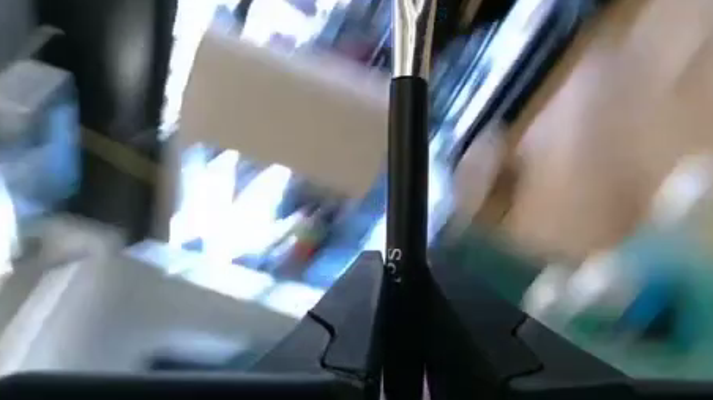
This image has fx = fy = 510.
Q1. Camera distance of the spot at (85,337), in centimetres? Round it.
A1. About 345 centimetres from the camera.

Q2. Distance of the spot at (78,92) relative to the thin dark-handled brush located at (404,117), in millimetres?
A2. About 4045 millimetres, straight-line.

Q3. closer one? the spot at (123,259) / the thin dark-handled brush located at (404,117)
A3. That would be the thin dark-handled brush located at (404,117).

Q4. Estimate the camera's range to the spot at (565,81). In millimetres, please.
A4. It's 602 millimetres away.

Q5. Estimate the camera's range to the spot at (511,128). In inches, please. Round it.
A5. Close to 28 inches.

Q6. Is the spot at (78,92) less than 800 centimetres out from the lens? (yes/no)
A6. Yes

